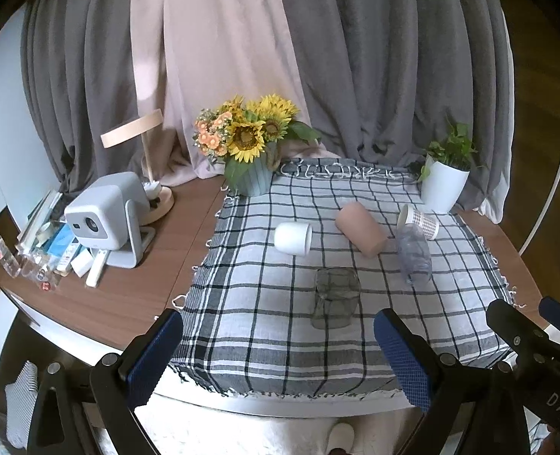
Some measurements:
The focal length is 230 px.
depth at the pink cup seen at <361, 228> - 452 millimeters.
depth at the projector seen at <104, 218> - 357 millimeters.
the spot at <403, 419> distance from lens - 689 millimeters.
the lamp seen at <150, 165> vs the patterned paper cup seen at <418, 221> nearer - The patterned paper cup.
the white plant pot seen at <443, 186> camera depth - 526 millimeters.
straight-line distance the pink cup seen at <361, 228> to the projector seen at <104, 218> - 510 millimeters.
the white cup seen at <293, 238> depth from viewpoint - 437 millimeters.
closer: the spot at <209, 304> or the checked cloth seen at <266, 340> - The checked cloth seen at <266, 340>.
